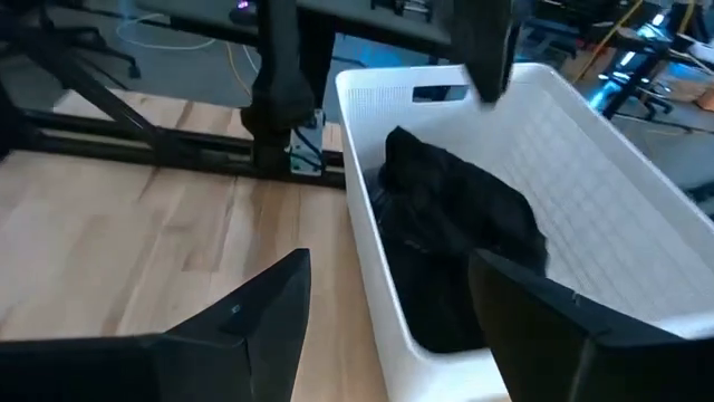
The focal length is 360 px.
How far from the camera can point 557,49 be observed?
2.977 meters

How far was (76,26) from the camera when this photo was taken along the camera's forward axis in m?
2.463

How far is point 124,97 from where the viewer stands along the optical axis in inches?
26.16

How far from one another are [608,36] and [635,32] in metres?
0.448

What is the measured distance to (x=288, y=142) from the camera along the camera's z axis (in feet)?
1.912

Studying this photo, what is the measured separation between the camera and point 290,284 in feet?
0.267

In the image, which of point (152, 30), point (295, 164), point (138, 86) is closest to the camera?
point (295, 164)

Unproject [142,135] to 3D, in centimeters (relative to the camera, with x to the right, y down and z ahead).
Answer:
(-32.5, -9.8, 52.9)

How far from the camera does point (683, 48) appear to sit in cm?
240.2

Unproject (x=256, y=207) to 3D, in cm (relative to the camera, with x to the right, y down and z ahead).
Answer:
(-16.5, 0.8, 56.0)

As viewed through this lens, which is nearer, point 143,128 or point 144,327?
point 144,327

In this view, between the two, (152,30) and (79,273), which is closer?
(79,273)

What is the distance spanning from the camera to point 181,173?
0.573m

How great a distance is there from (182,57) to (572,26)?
2.524 m

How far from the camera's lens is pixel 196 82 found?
233.4 centimetres

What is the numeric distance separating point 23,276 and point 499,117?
64.9 centimetres

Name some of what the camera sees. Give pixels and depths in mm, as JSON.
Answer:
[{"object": "black clothes", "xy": [457, 223], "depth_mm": 385}]

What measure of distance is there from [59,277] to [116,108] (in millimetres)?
231
